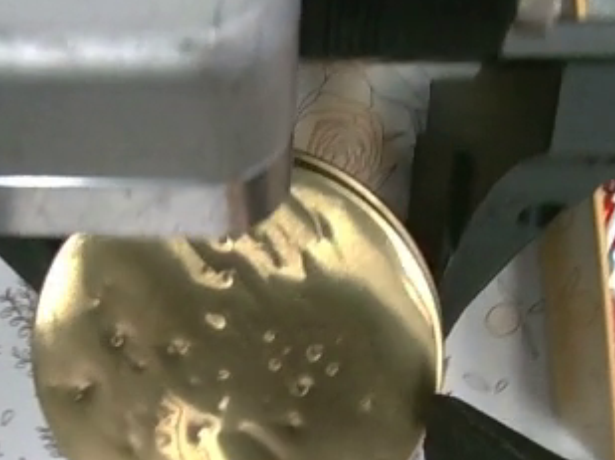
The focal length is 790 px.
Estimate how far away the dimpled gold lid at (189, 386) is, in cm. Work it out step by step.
Actual size ≈ 8.2 cm
Edge pixels: (53, 434), (437, 301)
Size in the image = √((437 - 53)² + (434 - 301)²) = 406 px
Depth = focal length · actual size / size in the image = 790 · 8.2 / 406 = 16.0 cm
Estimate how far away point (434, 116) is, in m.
0.184
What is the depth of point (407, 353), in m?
0.150
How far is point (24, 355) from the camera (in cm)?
23.4
